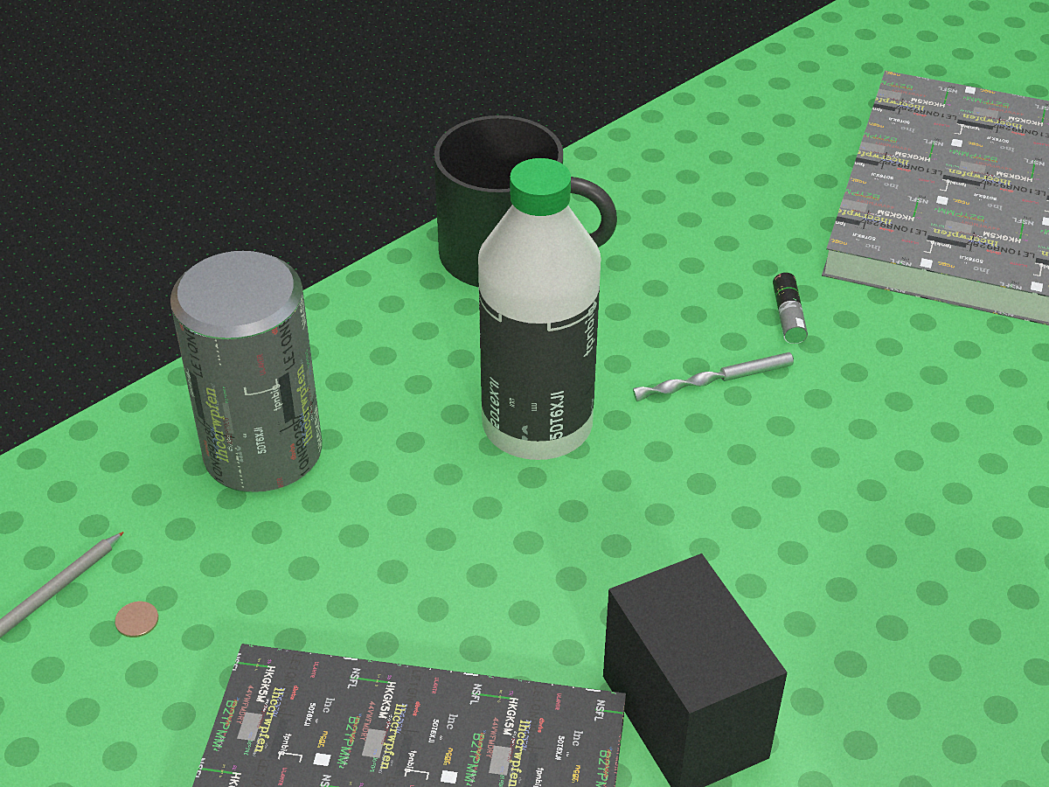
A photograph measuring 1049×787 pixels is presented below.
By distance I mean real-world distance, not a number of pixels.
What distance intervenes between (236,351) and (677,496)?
250mm

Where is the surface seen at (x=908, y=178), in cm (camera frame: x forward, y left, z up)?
(101.3, -25.0, 14.0)

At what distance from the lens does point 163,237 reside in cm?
229.9

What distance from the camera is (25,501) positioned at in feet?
2.765

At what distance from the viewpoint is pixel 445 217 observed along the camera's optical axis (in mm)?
950

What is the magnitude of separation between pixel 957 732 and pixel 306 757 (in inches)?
12.09

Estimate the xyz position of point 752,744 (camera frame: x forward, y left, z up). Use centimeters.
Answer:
(71.3, -10.4, -16.1)

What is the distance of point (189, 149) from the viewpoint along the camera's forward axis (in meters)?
2.454

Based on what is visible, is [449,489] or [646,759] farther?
[449,489]

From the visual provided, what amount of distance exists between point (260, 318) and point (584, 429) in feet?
0.659

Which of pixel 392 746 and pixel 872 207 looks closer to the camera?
pixel 392 746

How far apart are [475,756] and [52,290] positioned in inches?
65.89

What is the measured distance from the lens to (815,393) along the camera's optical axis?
90.4 cm

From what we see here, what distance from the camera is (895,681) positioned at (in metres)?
0.762

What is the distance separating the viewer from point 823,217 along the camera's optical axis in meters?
1.021

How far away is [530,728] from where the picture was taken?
0.713 meters

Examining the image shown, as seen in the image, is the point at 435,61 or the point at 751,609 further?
the point at 435,61
